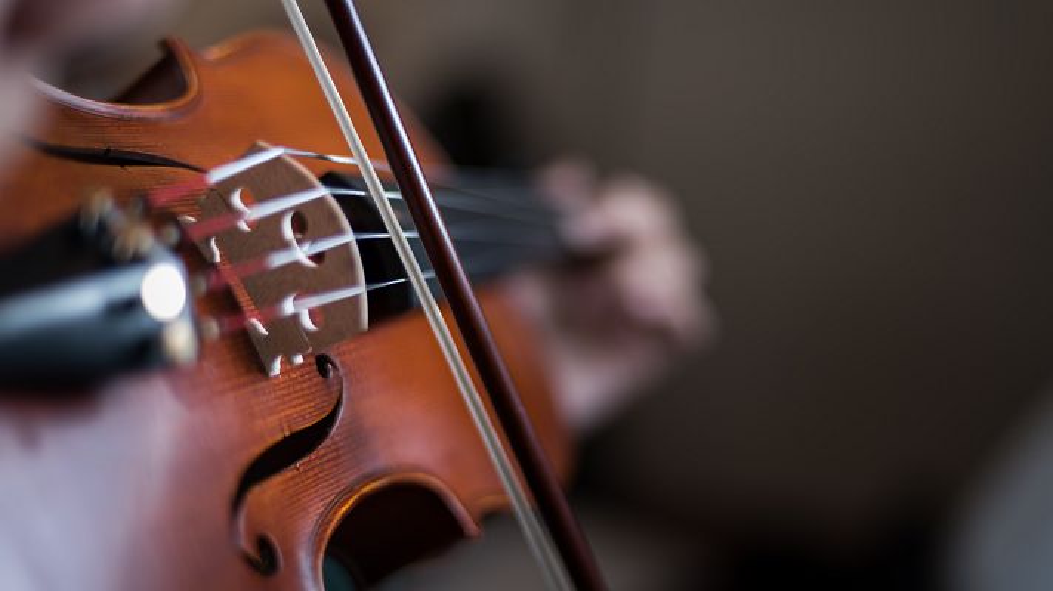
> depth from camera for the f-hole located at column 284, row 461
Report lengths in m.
0.222 meters.
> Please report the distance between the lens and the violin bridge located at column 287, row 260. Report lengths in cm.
23.0 centimeters.
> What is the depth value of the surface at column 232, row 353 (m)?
0.223 meters.
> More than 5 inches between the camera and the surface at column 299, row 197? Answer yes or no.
Yes.
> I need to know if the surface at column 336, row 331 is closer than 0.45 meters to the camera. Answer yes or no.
Yes.
